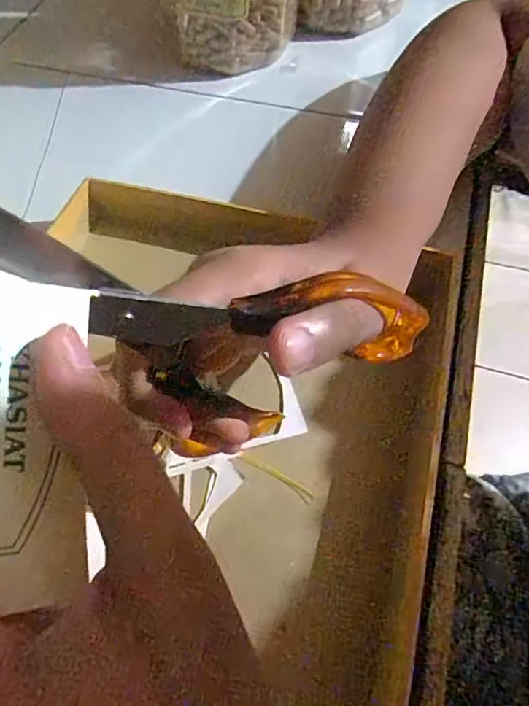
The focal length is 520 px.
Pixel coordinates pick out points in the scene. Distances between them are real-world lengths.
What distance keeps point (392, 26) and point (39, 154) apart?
31.7 centimetres

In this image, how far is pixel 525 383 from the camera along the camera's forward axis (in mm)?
1148

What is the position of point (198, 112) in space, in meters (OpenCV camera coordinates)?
(-0.053, -0.187, 0.392)

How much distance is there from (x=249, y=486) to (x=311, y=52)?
1.155 ft

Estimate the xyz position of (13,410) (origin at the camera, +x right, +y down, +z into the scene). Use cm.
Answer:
(-5.1, 1.2, 9.9)

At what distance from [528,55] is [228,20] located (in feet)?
0.640

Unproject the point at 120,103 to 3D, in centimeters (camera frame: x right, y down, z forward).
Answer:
(-11.7, -20.0, 39.6)

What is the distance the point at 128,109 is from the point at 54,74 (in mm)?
72

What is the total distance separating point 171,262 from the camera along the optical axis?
30.5 cm

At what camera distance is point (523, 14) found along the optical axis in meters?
0.297

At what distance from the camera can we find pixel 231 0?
34.6 centimetres

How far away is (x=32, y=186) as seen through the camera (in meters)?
0.448

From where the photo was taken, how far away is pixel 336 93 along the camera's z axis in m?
0.385

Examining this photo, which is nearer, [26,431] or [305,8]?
[26,431]

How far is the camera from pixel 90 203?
0.294 m

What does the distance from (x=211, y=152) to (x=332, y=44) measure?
127mm

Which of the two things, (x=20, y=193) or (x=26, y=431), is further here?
(x=20, y=193)

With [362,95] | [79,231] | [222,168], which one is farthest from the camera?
[222,168]

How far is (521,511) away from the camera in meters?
0.419

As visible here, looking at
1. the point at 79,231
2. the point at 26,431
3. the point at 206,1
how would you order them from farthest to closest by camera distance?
the point at 206,1 → the point at 79,231 → the point at 26,431

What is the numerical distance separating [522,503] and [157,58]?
45.0cm

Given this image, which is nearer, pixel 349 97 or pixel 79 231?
pixel 79 231

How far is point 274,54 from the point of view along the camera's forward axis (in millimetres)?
396
